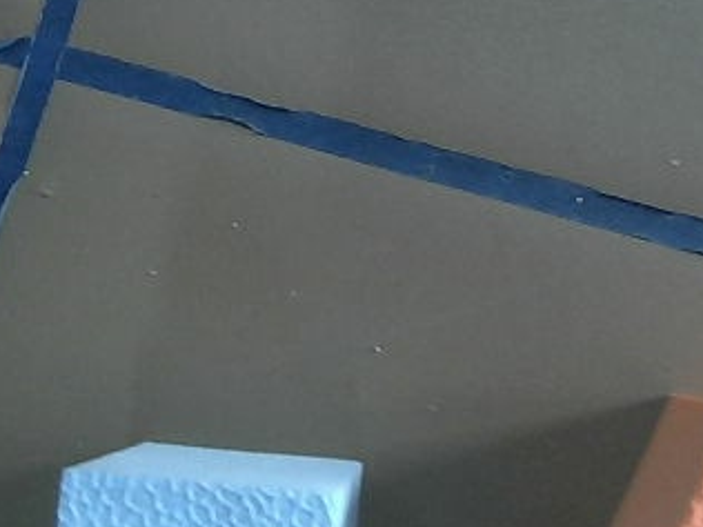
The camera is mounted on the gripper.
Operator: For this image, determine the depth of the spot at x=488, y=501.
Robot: 271 mm
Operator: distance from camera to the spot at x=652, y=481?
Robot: 245 mm
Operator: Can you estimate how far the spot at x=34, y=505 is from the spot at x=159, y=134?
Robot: 107 mm
